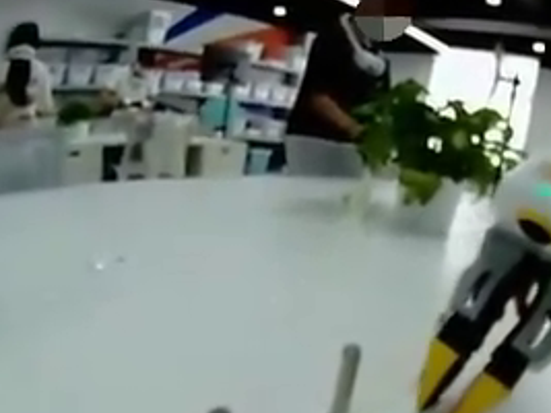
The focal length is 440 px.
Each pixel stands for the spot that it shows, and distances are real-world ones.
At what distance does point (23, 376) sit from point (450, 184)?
82.5 centimetres

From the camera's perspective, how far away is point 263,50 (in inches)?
209.27

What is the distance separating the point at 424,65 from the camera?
5287mm

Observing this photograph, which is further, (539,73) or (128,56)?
(128,56)

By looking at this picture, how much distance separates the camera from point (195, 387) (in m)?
0.29

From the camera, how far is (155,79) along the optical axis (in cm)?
470.9

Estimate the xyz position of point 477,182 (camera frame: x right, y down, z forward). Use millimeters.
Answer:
(421, -64, 858)

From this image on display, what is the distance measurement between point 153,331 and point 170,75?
4804mm

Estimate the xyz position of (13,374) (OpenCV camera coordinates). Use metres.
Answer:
(-0.211, 0.111, 0.279)

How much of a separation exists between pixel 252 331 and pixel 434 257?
1.444ft

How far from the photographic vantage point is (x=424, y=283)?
0.57m

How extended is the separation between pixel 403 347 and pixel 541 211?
0.23m

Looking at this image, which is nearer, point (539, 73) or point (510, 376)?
point (510, 376)

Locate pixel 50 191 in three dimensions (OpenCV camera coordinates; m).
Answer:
(-0.576, -0.069, 1.017)

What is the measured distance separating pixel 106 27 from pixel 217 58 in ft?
4.89

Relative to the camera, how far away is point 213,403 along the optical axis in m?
0.28

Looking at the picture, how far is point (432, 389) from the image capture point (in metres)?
0.24

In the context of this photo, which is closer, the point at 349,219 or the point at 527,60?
the point at 349,219

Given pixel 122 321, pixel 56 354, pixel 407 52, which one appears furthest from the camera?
pixel 407 52

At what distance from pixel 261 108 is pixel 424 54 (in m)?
2.23

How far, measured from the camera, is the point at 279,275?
543 millimetres

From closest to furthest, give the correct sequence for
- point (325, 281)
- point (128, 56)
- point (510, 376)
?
point (510, 376) < point (325, 281) < point (128, 56)

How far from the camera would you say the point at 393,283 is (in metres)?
0.55
